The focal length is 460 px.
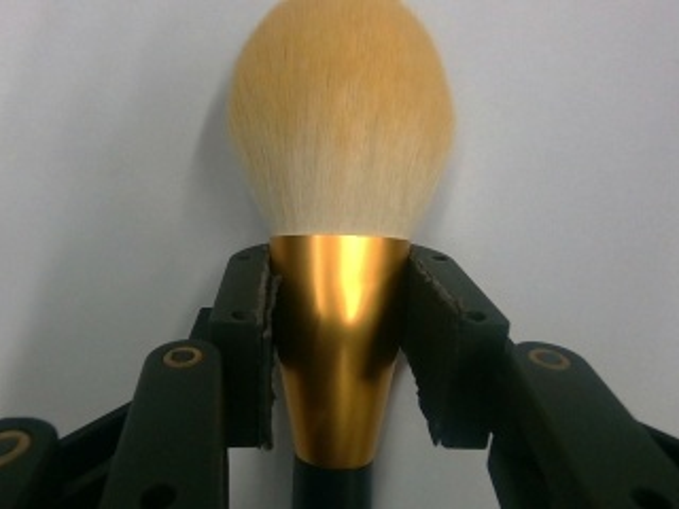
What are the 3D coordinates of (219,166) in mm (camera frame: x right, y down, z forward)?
(-31, -23, 117)

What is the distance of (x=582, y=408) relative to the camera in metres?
0.060

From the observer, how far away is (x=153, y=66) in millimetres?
117

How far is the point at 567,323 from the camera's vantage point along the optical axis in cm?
12.3

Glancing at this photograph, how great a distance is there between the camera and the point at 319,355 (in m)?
0.081

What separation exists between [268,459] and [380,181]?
72mm

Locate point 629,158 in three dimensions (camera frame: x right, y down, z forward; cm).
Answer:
(7.5, -2.5, 12.7)

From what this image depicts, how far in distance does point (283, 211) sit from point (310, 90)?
0.067 feet

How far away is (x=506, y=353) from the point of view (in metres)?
0.073

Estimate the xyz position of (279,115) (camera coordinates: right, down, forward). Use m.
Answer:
(-0.010, -0.023, 0.074)

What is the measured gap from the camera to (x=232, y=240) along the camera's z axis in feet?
0.381

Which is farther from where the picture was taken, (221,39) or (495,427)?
(221,39)

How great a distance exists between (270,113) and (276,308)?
35mm

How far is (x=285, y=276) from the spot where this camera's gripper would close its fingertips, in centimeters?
3.1

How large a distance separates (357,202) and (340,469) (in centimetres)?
4.8

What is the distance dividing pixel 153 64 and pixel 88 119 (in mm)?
23

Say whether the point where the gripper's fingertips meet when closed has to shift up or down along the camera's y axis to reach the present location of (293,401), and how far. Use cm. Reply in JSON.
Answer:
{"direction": "down", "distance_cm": 2.0}

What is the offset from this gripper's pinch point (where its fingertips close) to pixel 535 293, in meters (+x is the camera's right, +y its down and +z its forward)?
(0.051, 0.003, 0.009)

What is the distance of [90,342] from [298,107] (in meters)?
0.083

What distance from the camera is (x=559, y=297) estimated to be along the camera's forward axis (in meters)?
0.123

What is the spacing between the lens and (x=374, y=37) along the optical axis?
7.5 centimetres

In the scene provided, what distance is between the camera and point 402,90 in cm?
7.5

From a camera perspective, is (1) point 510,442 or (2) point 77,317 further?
(2) point 77,317

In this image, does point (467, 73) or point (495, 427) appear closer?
point (495, 427)

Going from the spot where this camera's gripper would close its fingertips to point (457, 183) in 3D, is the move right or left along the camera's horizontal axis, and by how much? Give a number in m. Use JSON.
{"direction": "right", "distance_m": 0.031}
